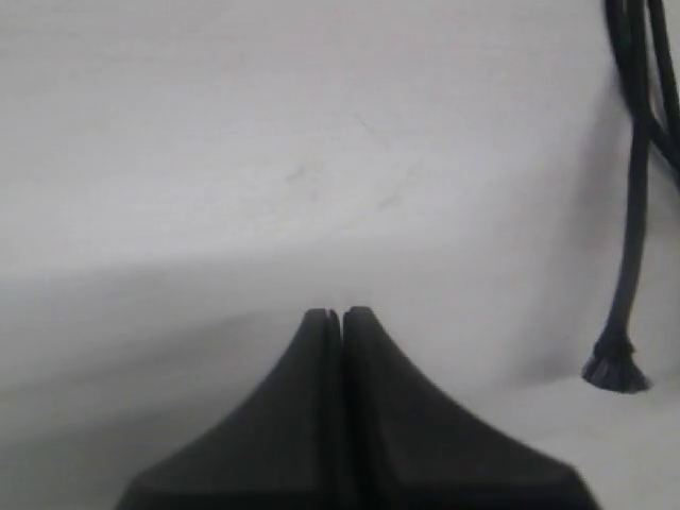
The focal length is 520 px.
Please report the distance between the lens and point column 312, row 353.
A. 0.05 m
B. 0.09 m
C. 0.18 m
B. 0.09 m
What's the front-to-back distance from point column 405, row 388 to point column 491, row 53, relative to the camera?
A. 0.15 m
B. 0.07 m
A. 0.15 m
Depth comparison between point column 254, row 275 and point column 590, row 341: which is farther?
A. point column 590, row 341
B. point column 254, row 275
A. point column 590, row 341
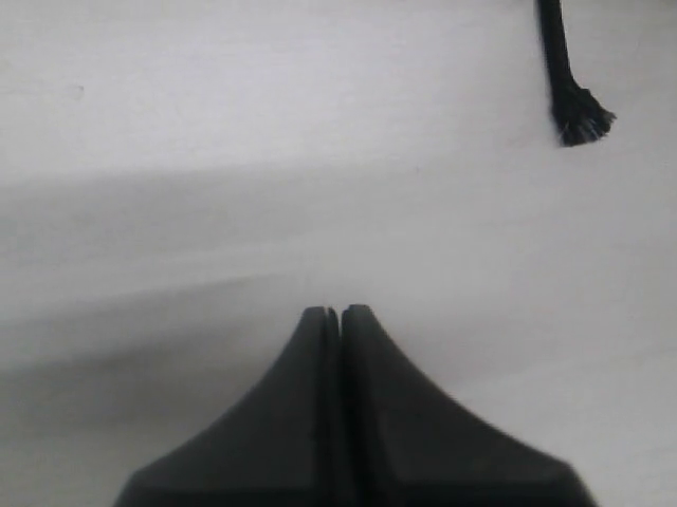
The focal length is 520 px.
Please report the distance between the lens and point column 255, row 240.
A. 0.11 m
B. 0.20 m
B. 0.20 m
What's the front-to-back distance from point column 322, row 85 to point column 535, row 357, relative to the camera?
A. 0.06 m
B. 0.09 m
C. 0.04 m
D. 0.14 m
C. 0.04 m
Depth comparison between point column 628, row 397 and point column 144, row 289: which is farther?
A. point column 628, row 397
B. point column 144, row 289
A. point column 628, row 397
